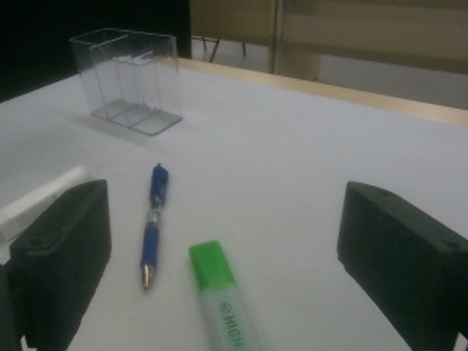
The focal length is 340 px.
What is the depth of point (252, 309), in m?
0.216
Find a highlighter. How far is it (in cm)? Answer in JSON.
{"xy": [237, 347], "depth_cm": 18.2}
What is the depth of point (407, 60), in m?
1.445
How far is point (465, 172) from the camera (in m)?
0.310
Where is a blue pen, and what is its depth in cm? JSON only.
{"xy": [159, 173], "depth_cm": 32.7}
